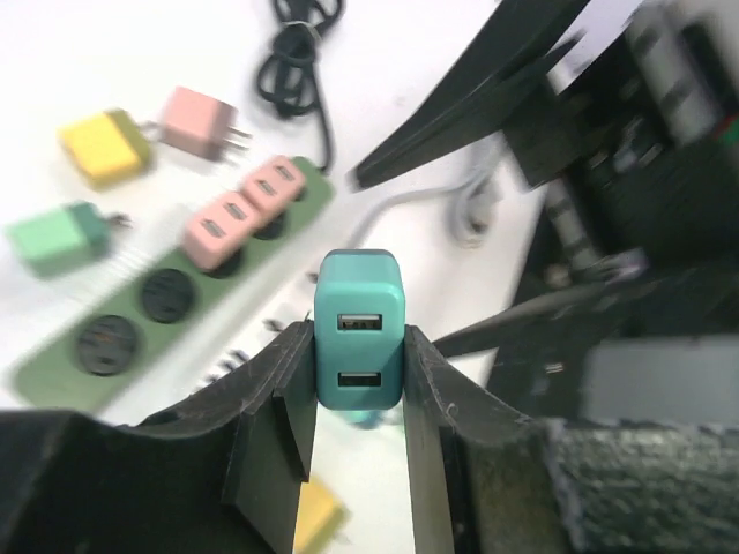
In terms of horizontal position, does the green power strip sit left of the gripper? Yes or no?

Yes.

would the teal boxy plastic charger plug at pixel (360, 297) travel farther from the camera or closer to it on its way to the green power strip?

Farther.

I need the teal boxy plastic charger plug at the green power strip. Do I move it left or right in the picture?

Left.

